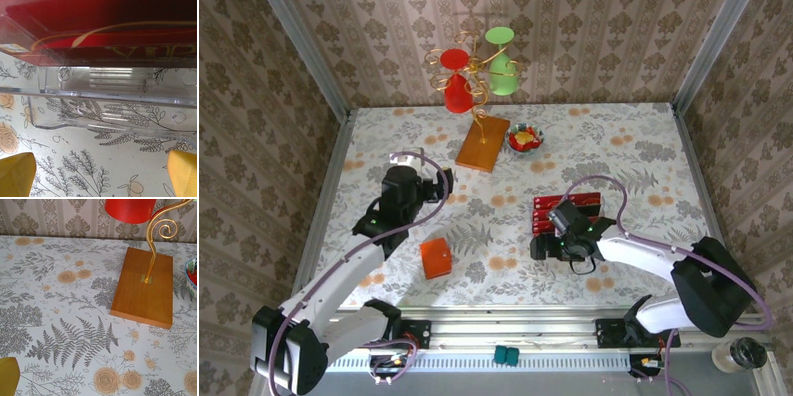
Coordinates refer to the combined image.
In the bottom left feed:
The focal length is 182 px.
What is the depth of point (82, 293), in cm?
39.0
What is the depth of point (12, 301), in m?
0.363
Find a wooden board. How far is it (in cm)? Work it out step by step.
Location: (143, 288)
Edge pixels: (119, 280), (172, 293)
Size in pixels = sqrt((172 - 119)^2 + (293 - 280)^2) = 55 px
Physical size ≈ 11.8 cm
Depth = focal length * physical size / size in pixels = 182 * 11.8 / 55 = 39.0 cm
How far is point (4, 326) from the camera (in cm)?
32.8
